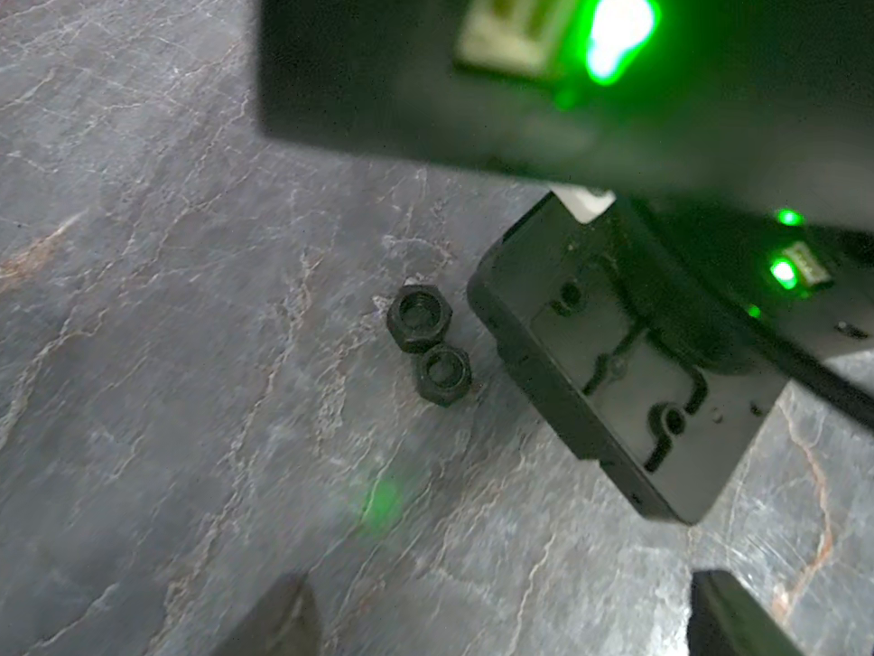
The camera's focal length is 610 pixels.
Depth-wise, along the approach, the black nut near (419, 313) lies in front of the fingers by 13 centimetres.
Compared with the jaws, the black nut near (419, 313) is off to the left.
